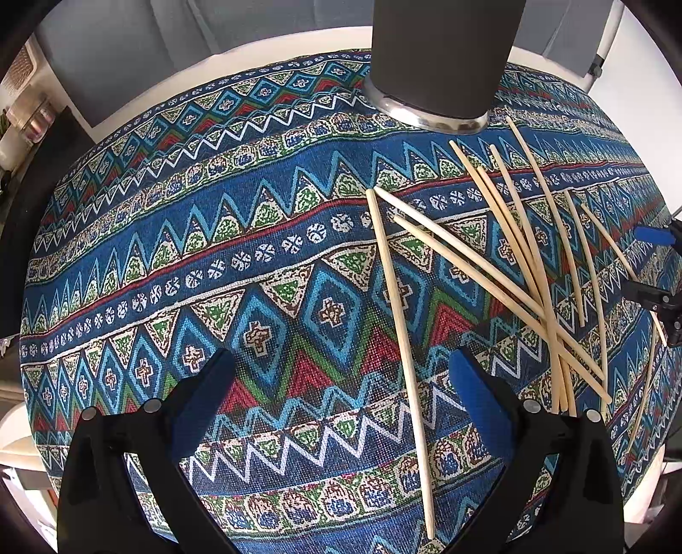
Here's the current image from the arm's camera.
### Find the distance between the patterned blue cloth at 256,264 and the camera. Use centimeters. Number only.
13.1

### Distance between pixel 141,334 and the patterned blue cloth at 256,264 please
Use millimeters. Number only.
83

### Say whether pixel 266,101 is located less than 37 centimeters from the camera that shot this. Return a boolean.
True

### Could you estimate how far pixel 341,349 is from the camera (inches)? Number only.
4.5

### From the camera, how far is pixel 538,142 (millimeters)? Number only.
168

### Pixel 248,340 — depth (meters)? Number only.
0.117

